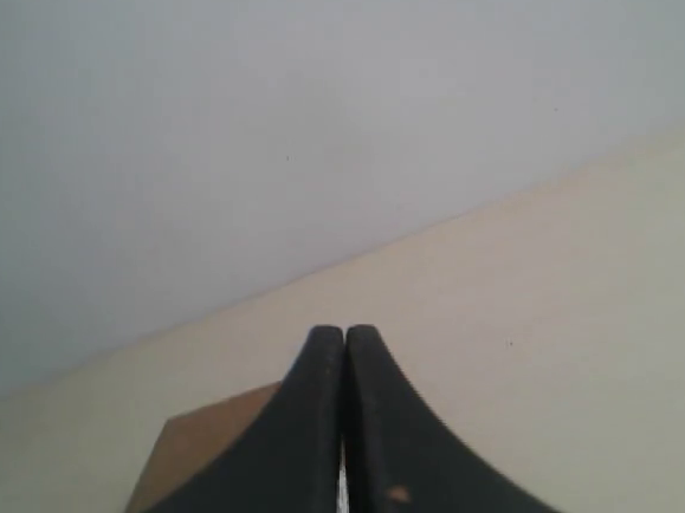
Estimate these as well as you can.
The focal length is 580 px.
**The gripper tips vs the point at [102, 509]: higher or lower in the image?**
higher

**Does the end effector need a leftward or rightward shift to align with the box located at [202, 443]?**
left

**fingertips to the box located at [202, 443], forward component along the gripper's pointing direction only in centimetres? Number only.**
22.1

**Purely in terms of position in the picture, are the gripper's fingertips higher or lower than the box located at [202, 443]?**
higher

